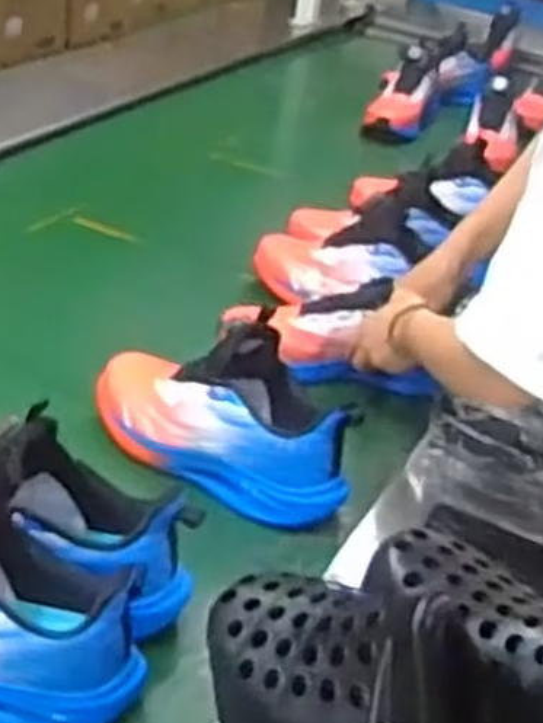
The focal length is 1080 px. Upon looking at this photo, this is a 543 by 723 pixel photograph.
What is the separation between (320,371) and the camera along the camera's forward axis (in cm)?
118.0

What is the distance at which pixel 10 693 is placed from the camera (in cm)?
70.6

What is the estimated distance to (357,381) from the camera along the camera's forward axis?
117.2 cm

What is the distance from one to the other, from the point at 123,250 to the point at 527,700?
3.415ft

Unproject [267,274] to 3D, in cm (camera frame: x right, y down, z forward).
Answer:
(-0.6, -10.7, 135.3)

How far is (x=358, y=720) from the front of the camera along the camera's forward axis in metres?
0.461

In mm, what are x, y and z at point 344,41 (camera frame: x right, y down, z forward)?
(180, -796, 2758)

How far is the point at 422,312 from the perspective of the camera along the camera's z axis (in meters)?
0.997

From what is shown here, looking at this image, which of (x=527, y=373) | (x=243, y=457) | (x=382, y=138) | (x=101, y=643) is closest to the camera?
(x=101, y=643)

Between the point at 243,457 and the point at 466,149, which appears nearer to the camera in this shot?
the point at 243,457

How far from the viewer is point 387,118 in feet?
6.475

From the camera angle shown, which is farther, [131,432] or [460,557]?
[131,432]

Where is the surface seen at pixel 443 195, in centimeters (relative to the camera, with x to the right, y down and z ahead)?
(23.2, -22.4, 149.5)

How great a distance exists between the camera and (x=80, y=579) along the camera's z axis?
72.7 centimetres

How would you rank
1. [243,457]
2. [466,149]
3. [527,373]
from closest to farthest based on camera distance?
[527,373] < [243,457] < [466,149]

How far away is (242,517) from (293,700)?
1.588ft

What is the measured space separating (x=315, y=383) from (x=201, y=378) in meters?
0.251

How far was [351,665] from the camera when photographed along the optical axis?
47.0 cm

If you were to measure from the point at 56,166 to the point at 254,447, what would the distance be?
829 millimetres

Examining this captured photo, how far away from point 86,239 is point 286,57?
4.570ft

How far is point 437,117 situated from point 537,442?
4.065 feet

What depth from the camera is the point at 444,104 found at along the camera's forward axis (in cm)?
214.0
